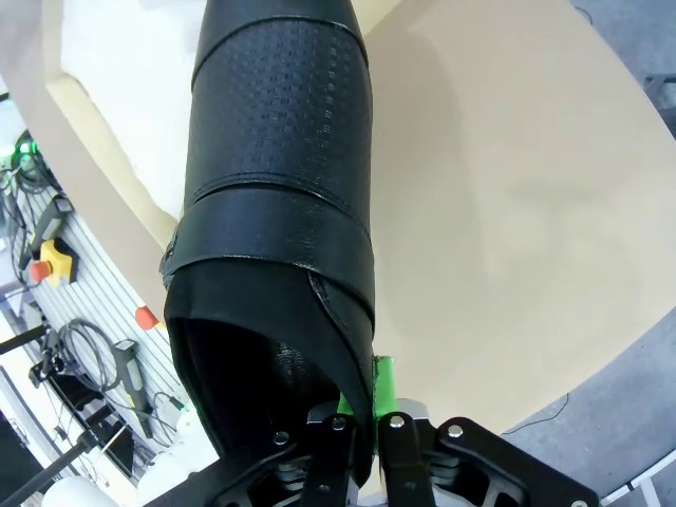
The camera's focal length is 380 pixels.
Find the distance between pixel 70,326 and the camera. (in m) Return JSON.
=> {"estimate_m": 0.750}
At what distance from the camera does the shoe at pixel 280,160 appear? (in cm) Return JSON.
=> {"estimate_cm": 10.5}
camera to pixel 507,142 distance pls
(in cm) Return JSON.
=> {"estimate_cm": 29.9}
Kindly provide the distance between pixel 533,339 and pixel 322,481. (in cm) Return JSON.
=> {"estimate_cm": 33.0}
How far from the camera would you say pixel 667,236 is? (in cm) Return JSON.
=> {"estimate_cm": 27.0}
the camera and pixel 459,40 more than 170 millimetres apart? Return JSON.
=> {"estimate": true}
